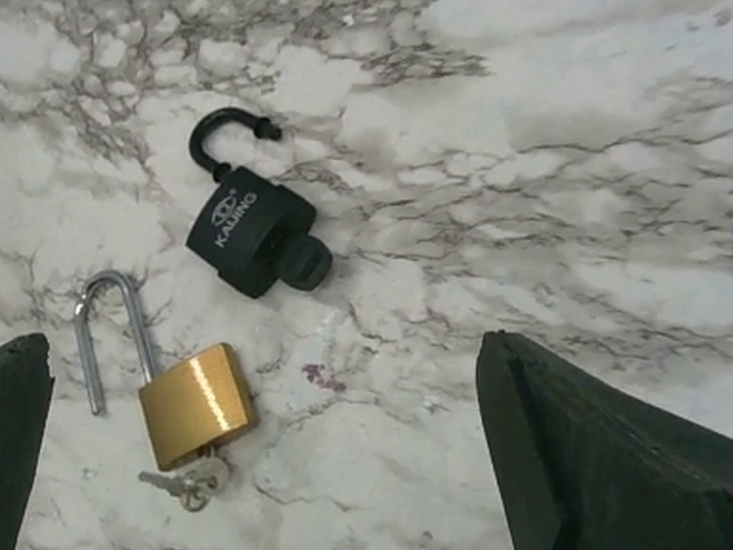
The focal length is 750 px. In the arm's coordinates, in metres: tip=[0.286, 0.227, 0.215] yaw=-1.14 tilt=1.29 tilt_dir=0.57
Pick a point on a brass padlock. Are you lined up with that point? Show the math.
Brass padlock: pixel (197, 404)
Spot straight below the gripper: (494, 460)
Offset right in the picture ≈ -0.137 m
Offset up in the picture ≈ 0.034 m
Picture right, in the arm's axes = (cos(yaw), sin(yaw)) = (cos(-1.14), sin(-1.14)) = (0.418, -0.909)
Picture up, in the arm's axes = (-sin(yaw), cos(yaw)) = (0.909, 0.418)
Move = offset right × picture right + offset up × picture up = -0.137 × (0.418, -0.909) + 0.034 × (0.909, 0.418) = (-0.026, 0.139) m
New position = tip + move = (0.286, 0.227) + (-0.026, 0.139) = (0.260, 0.366) m
Length of the move = √((-0.026)² + 0.139²) = 0.141 m
Lined up (within 0.02 m)? 0.141 ≥ 0.02, so no
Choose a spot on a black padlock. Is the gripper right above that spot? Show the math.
Black padlock: pixel (250, 231)
Spot straight below the gripper: (494, 460)
Offset right in the picture ≈ -0.100 m
Offset up in the picture ≈ 0.114 m
Picture right, in the arm's axes = (cos(yaw), sin(yaw)) = (cos(-1.14), sin(-1.14)) = (0.418, -0.909)
Picture up, in the arm's axes = (-sin(yaw), cos(yaw)) = (0.909, 0.418)
Move = offset right × picture right + offset up × picture up = -0.100 × (0.418, -0.909) + 0.114 × (0.909, 0.418) = (0.062, 0.139) m
New position = tip + move = (0.286, 0.227) + (0.062, 0.139) = (0.348, 0.366) m
Length of the move = √(0.062² + 0.139²) = 0.152 m
Lined up (within 0.02 m)? 0.152 ≥ 0.02, so no
